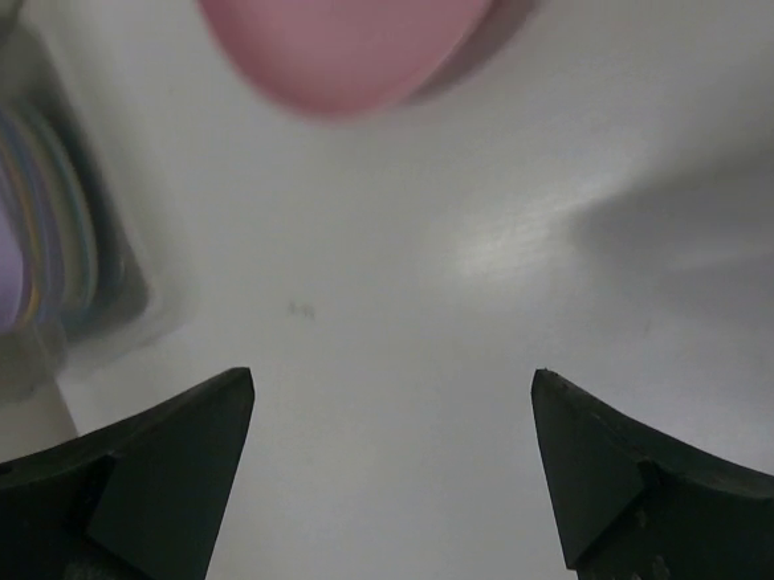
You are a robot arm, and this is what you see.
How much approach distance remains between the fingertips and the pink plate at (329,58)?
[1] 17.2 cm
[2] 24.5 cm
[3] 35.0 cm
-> [1]
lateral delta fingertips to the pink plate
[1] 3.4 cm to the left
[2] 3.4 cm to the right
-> [1]
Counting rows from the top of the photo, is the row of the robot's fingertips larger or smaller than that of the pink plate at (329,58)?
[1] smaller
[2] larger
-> [2]
